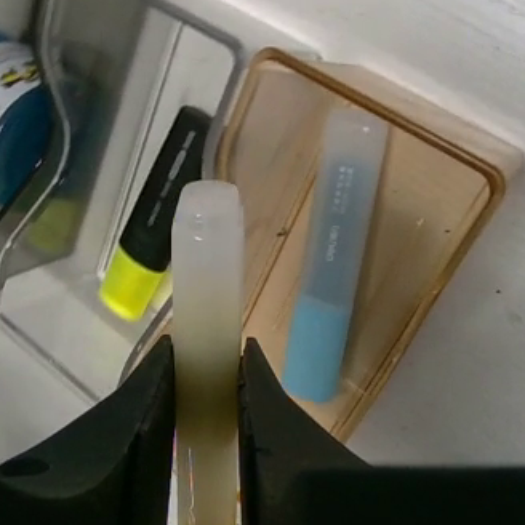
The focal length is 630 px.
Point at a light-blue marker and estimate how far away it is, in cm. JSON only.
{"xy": [330, 274], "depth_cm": 24.1}
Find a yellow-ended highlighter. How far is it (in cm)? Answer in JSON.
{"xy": [146, 247], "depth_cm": 28.6}
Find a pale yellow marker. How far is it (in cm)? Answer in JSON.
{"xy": [205, 234], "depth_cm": 12.0}
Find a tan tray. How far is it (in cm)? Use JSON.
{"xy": [492, 175], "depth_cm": 18.7}
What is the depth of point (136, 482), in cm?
7.8
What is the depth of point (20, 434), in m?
0.41
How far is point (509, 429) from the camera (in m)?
0.24
